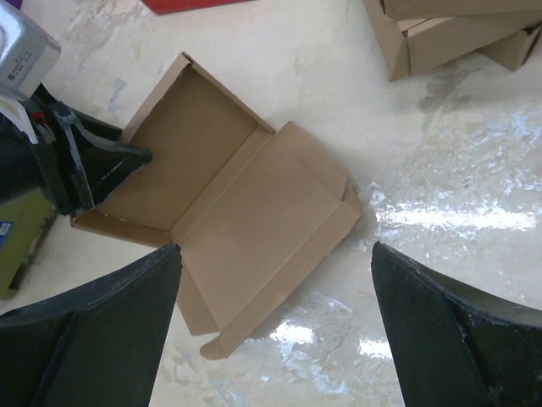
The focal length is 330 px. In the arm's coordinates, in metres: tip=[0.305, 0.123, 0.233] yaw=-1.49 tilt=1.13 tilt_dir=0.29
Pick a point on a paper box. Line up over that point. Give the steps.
Paper box: pixel (511, 51)
Spot straight below the gripper: (362, 265)
Offset right in the picture ~ 0.145 m
Offset up in the picture ~ 0.180 m
Picture right, in the arm's axes = (cos(yaw), sin(yaw)) = (cos(-1.49), sin(-1.49)) = (0.081, -0.997)
Picture up, in the arm's axes = (-sin(yaw), cos(yaw)) = (0.997, 0.081)
Move = offset right * picture right + offset up * picture up = 0.145 * (0.081, -0.997) + 0.180 * (0.997, 0.081) = (0.191, -0.130) m
Target = tip + move = (0.305, 0.123) + (0.191, -0.130) = (0.496, -0.007) m
Length of the move = sqrt(0.191**2 + (-0.130)**2) = 0.231 m
Lined up to begin with (within 0.02 m)? 0.231 >= 0.02, so no
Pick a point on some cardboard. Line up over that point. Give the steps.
Cardboard: pixel (257, 203)
Spot straight below the gripper: (362, 265)
Offset right in the picture ~ -0.114 m
Offset up in the picture ~ 0.073 m
Picture right, in the arm's axes = (cos(yaw), sin(yaw)) = (cos(-1.49), sin(-1.49)) = (0.081, -0.997)
Picture up, in the arm's axes = (-sin(yaw), cos(yaw)) = (0.997, 0.081)
Move = offset right * picture right + offset up * picture up = -0.114 * (0.081, -0.997) + 0.073 * (0.997, 0.081) = (0.064, 0.120) m
Target = tip + move = (0.305, 0.123) + (0.064, 0.120) = (0.369, 0.243) m
Length of the move = sqrt(0.064**2 + 0.120**2) = 0.136 m
Lined up to begin with (within 0.02 m)? 0.136 >= 0.02, so no
